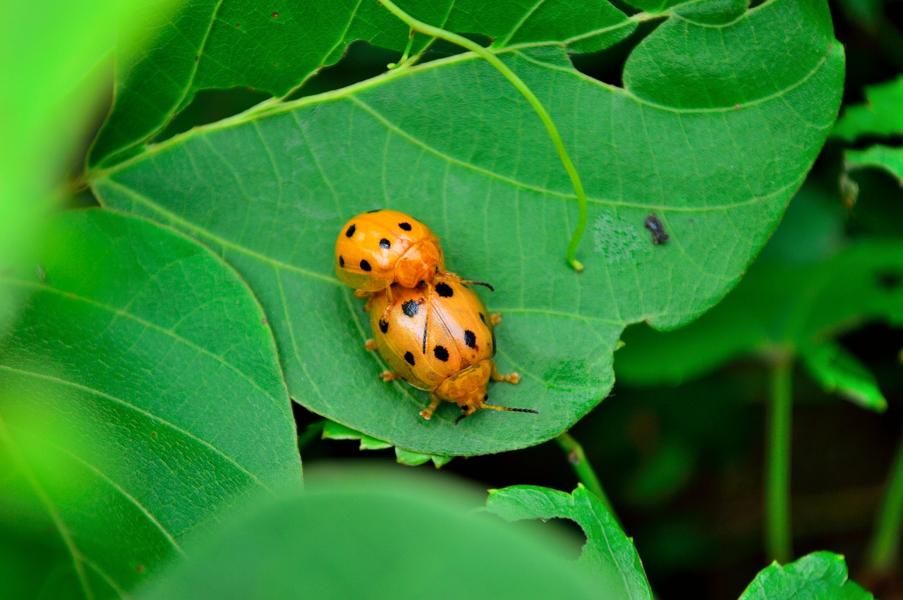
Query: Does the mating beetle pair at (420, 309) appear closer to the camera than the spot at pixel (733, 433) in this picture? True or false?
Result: True.
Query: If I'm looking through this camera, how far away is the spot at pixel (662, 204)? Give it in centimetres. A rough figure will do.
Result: Approximately 7 centimetres.
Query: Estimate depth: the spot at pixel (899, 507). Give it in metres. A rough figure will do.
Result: It's 0.09 metres away.
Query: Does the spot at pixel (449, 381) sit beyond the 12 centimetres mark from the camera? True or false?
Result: False.
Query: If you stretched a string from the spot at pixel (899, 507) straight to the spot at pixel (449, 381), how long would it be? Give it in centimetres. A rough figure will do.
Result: roughly 5 centimetres
